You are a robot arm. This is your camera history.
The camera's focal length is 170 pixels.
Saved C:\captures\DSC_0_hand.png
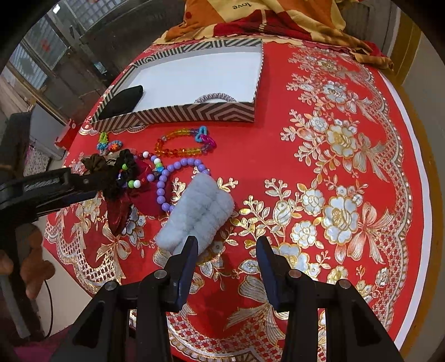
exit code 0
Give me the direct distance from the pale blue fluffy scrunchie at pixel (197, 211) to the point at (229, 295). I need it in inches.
3.6 inches
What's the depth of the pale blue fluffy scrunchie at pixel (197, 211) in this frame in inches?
5.9 inches
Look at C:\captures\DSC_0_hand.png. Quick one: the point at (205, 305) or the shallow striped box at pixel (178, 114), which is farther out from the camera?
the shallow striped box at pixel (178, 114)
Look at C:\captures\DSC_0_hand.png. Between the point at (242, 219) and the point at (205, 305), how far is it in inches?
4.0 inches
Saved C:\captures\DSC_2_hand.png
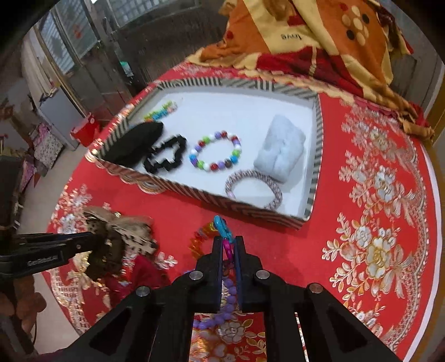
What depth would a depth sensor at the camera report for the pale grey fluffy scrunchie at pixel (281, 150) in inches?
6.6 inches
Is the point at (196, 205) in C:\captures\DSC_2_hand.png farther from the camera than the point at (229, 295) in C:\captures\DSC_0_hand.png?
yep
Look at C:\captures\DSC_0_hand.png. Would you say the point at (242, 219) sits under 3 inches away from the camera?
nope
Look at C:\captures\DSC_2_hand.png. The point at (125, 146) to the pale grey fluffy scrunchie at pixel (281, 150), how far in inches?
8.2 inches
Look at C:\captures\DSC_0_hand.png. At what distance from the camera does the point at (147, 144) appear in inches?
9.2 inches
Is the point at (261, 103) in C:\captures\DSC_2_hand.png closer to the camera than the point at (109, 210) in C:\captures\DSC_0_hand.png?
nope
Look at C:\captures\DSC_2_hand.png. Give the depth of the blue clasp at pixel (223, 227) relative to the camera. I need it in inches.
5.0 inches
